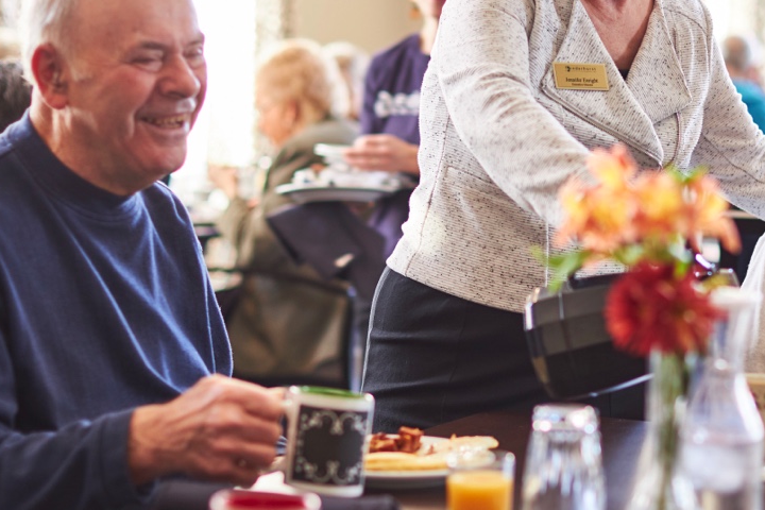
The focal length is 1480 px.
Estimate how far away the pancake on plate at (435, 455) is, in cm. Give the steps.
Edges: (368, 445), (498, 445)
True size ≈ 16.5 cm
Apparent size = 498 - 368 = 130 px
Distance from the camera = focal length · true size / apparent size = 1480 · 16.5 / 130 = 187.8 cm
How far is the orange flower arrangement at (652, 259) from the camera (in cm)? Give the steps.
Edges: (672, 167), (626, 350)
True size ≈ 15.8 cm
Apparent size = √((672 - 626)² + (350 - 167)²) = 189 px
Distance from the camera = focal length · true size / apparent size = 1480 · 15.8 / 189 = 123.7 cm
